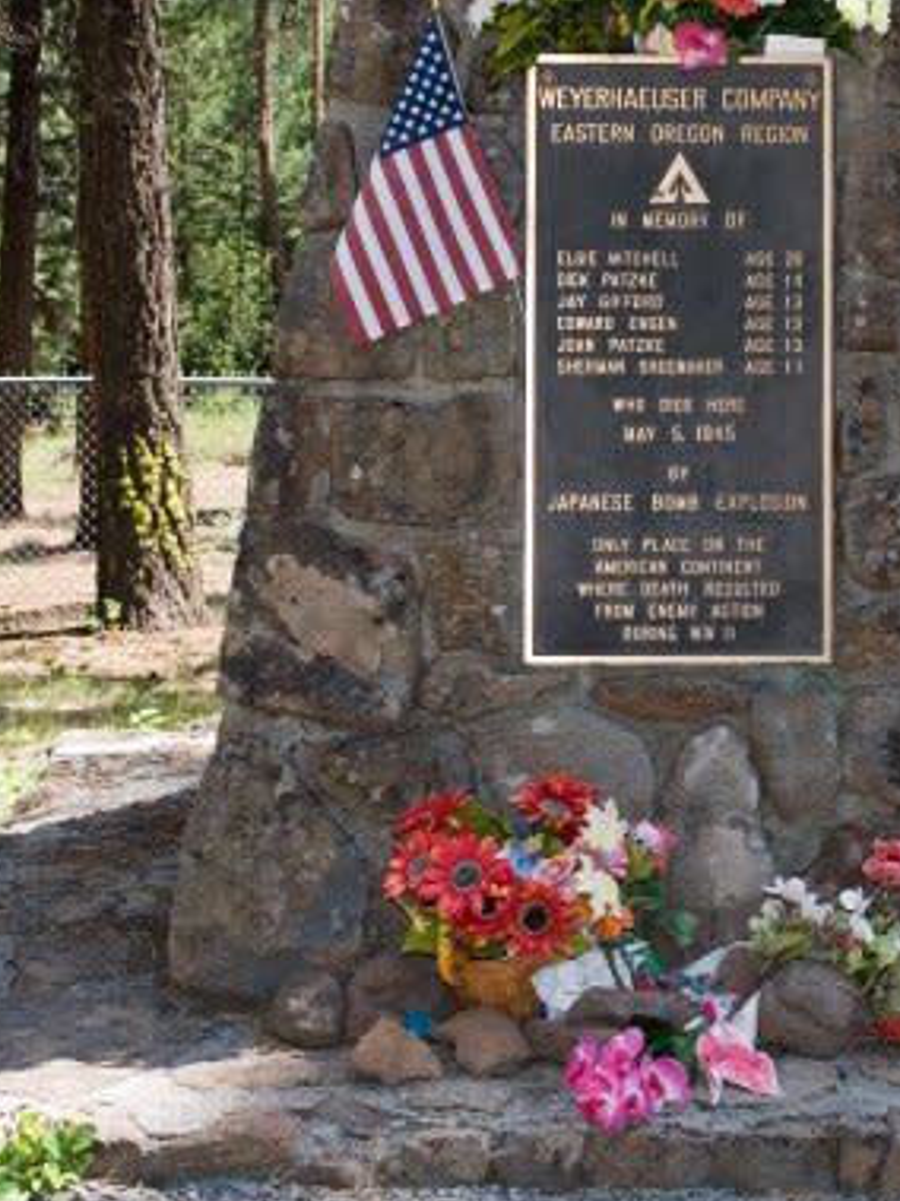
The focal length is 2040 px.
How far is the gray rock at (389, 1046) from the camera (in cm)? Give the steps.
Endpoints: (347, 1061), (441, 1061)
Physical span ≈ 19.0 cm
Span in the image = 441 - 347 = 94 px
Distance = focal length * physical span / span in the image = 2040 * 19.0 / 94 = 412.3 cm
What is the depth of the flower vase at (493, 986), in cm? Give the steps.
Endpoints: (448, 979), (538, 999)
Physical span ≈ 19.2 cm
Span in the image = sqrt((538 - 448)^2 + (999 - 979)^2) = 92 px
Distance = focal length * physical span / span in the image = 2040 * 19.2 / 92 = 425.7 cm
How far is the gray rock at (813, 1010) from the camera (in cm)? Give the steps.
Endpoints: (758, 1009), (866, 1009)
Physical span ≈ 22.3 cm
Span in the image = 866 - 758 = 108 px
Distance = focal length * physical span / span in the image = 2040 * 22.3 / 108 = 421.2 cm
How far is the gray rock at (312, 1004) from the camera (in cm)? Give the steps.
Endpoints: (267, 1008), (347, 1008)
Physical span ≈ 16.6 cm
Span in the image = 347 - 267 = 80 px
Distance = focal length * physical span / span in the image = 2040 * 16.6 / 80 = 423.3 cm
